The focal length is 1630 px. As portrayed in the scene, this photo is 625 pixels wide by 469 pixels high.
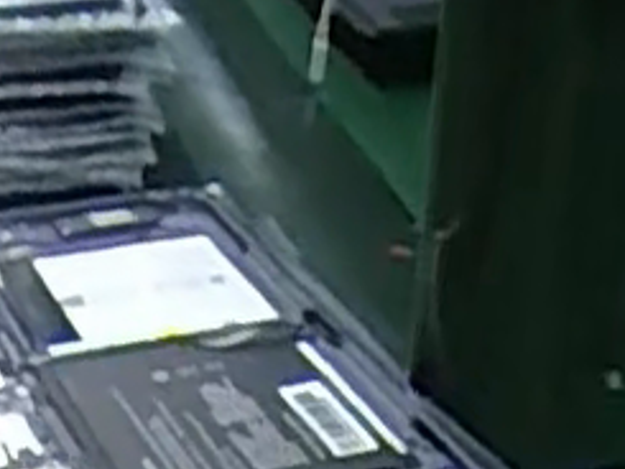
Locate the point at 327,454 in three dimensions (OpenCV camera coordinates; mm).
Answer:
(5, 65, 485)

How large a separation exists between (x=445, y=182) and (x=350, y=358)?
0.33 m

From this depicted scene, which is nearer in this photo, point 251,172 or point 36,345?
point 36,345

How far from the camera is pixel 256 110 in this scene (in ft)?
3.01

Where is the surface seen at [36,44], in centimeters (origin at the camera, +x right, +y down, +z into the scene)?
(-12.6, -8.7, 74.4)

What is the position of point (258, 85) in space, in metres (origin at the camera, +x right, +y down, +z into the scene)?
(-0.032, -0.087, 0.964)

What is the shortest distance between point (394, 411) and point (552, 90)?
0.807ft

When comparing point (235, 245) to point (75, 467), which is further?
point (235, 245)

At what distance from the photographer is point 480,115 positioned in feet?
2.60

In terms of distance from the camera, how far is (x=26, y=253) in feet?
2.01

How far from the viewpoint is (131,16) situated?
0.75m

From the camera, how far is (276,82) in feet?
3.15

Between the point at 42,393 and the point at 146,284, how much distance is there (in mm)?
98

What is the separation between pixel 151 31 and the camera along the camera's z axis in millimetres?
764

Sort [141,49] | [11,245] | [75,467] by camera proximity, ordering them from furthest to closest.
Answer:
[141,49], [11,245], [75,467]

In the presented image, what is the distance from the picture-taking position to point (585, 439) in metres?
0.51

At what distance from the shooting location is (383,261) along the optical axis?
2.221ft

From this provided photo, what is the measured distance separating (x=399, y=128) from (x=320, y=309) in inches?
11.30

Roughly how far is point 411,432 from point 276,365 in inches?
2.31

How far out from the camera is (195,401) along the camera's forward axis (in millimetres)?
508

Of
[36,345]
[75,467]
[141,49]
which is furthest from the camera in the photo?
[141,49]

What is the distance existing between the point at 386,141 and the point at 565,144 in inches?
4.35

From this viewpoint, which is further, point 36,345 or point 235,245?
point 235,245
